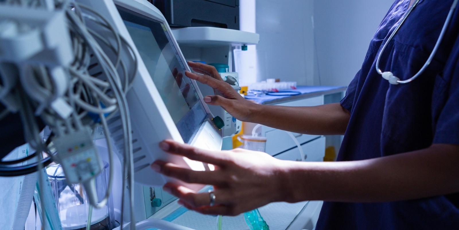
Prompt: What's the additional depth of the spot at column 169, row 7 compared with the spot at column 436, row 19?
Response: about 0.356 meters

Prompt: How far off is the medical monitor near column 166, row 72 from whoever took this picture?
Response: about 0.583 meters

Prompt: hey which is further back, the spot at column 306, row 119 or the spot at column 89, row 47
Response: the spot at column 306, row 119

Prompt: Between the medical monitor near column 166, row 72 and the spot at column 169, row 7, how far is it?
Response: about 0.341 meters

